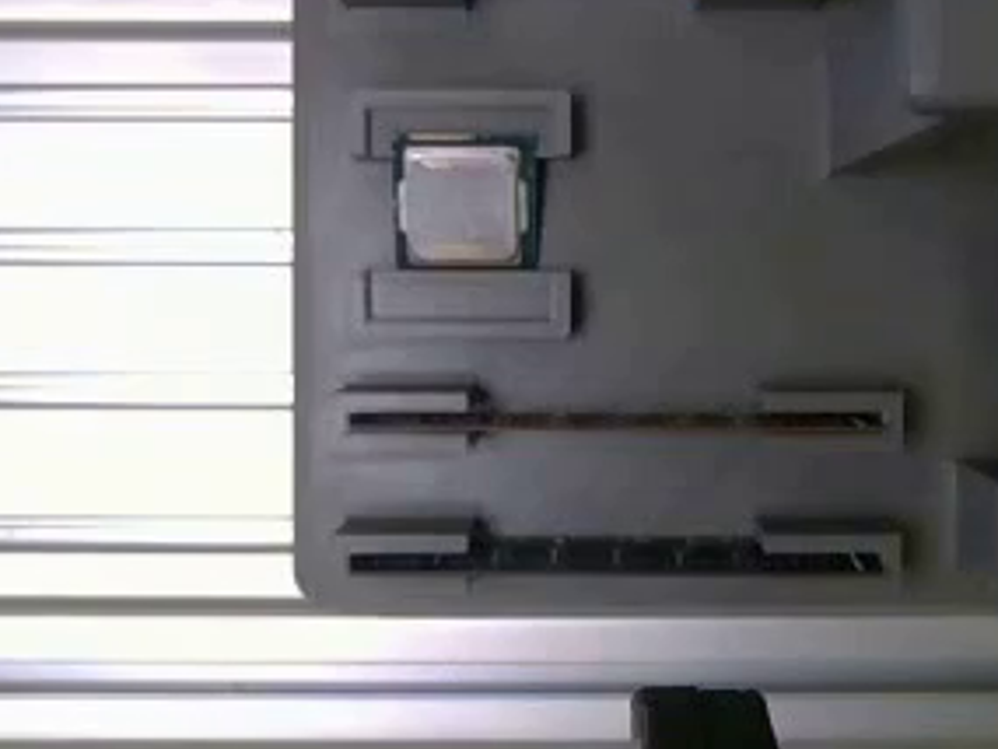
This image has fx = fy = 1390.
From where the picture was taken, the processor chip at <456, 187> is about 35.9 cm away.
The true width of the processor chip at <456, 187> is 3.5 cm.
